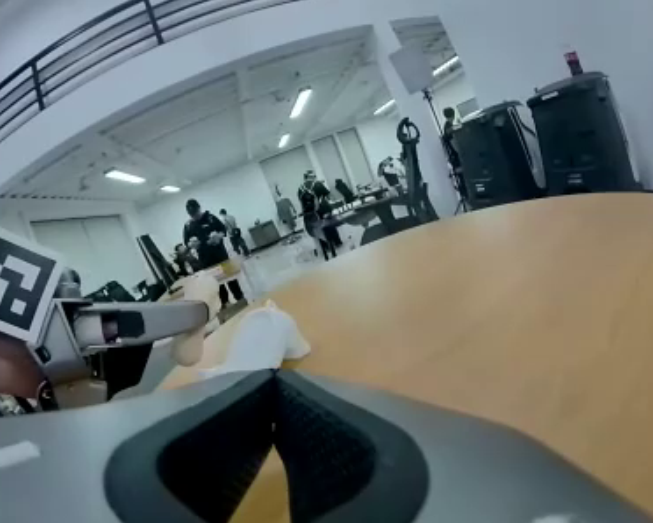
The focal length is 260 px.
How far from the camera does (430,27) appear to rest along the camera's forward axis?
2.534 meters

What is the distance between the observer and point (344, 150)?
14.470ft

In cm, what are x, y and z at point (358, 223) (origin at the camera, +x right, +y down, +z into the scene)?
(28.4, -32.4, 230.0)

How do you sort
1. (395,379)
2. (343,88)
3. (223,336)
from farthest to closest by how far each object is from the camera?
(343,88) → (223,336) → (395,379)

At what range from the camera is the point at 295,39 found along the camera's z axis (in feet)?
6.051

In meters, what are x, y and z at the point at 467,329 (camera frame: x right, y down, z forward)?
(0.149, 0.071, 0.268)

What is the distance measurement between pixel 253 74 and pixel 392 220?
234.1 centimetres

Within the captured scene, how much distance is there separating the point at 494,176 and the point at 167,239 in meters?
4.535

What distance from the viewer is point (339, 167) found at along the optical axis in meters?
4.457

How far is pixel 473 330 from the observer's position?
10.37 inches

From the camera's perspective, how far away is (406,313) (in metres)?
0.341

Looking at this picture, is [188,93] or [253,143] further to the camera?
[253,143]

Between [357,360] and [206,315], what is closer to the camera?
[206,315]

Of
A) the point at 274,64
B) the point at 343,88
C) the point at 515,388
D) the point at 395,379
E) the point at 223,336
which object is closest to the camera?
the point at 515,388

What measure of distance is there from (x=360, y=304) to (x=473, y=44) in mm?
2968

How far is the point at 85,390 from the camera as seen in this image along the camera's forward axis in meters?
0.127

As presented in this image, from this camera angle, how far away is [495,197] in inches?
76.44

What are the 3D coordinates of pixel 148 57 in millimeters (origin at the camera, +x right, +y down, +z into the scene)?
(-1415, -1695, 1524)

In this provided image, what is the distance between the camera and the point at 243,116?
344.3cm

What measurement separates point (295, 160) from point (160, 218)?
2.516 meters

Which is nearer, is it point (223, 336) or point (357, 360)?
point (357, 360)

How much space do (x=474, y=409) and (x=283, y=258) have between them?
4231 millimetres

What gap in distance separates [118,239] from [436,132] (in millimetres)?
5352
